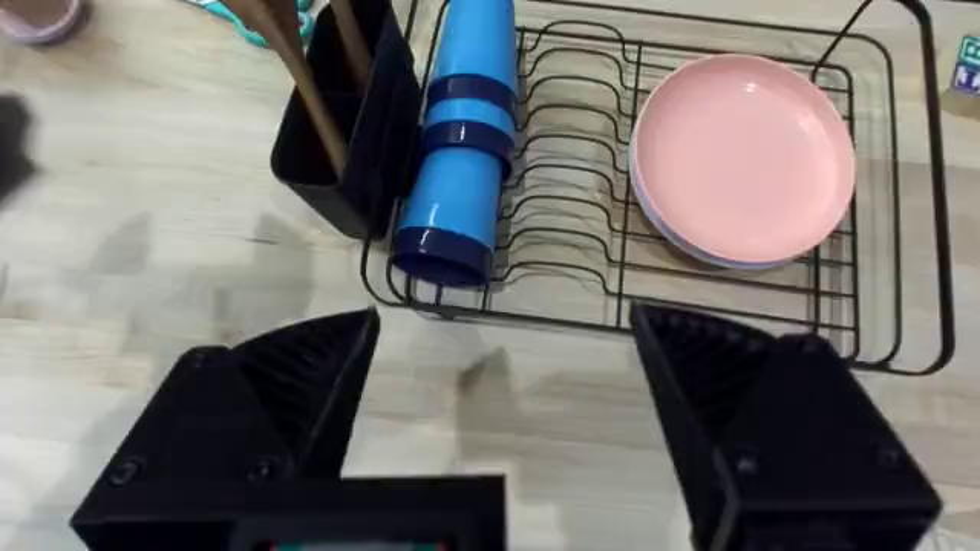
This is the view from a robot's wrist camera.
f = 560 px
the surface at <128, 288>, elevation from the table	0 centimeters
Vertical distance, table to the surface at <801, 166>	4 centimeters
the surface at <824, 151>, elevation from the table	5 centimeters
